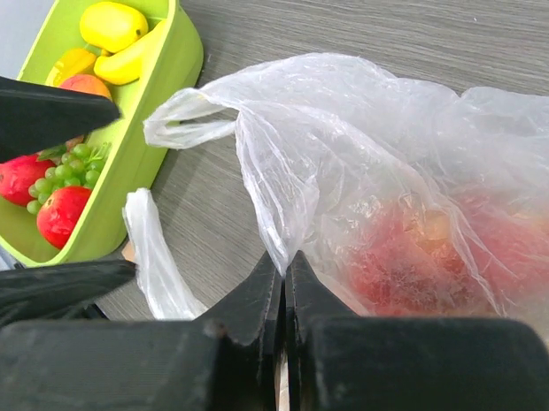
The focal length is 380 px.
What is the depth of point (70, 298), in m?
0.15
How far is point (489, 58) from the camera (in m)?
0.30
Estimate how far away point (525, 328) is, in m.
0.03
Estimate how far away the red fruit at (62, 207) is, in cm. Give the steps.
Physical span ≈ 6.5 cm
Edge pixels: (47, 238), (73, 186)
Span in pixels = √((73 − 47)² + (238 − 186)²) = 58 px
Depth = focal length × physical span / span in pixels = 380 × 6.5 / 58 = 42.6 cm
